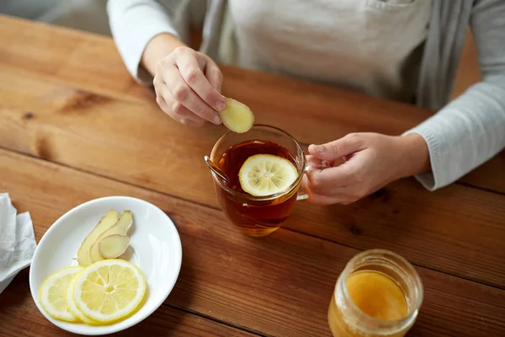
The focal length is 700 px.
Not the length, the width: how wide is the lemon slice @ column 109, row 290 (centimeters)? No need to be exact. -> 6 centimeters
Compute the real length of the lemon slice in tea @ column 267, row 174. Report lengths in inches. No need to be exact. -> 2 inches
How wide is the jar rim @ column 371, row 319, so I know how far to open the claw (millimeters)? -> 68 millimeters
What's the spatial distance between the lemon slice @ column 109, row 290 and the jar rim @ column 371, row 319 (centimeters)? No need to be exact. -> 22 centimeters
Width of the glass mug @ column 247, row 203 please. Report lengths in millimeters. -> 80 millimeters
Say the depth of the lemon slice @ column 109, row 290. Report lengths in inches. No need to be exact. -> 23 inches
